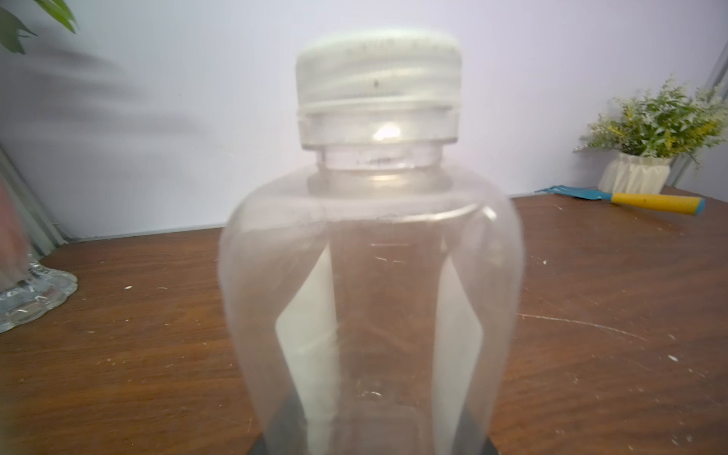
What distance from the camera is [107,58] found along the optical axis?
0.336 meters

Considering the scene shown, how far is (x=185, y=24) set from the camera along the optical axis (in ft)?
1.098

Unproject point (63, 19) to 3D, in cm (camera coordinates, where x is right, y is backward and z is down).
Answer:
(-34.5, -29.4, -24.5)

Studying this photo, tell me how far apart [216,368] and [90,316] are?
0.165m

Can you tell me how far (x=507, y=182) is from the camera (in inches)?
20.56

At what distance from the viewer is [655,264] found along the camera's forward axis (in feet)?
1.008

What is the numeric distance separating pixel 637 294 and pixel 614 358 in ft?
0.362

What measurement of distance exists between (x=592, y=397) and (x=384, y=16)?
47.1 cm

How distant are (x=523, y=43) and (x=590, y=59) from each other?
0.456ft

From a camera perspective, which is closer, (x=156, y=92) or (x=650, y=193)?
(x=156, y=92)

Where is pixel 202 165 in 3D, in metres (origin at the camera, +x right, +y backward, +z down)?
(-0.263, -0.414, -0.122)

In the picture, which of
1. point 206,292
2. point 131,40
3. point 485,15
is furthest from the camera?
point 485,15

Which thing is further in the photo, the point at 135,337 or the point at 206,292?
the point at 206,292

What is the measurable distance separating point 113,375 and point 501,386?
29.6 cm

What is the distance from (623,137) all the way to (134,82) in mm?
796

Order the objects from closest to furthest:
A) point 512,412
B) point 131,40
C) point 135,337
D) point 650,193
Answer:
point 512,412 → point 135,337 → point 131,40 → point 650,193

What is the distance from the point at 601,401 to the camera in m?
0.175

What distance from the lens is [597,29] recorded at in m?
0.425

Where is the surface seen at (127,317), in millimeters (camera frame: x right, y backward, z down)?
(-233, -249, 66)

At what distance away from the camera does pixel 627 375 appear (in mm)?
191

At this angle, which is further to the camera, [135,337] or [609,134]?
[609,134]

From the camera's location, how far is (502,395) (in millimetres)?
180

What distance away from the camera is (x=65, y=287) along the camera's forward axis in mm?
280
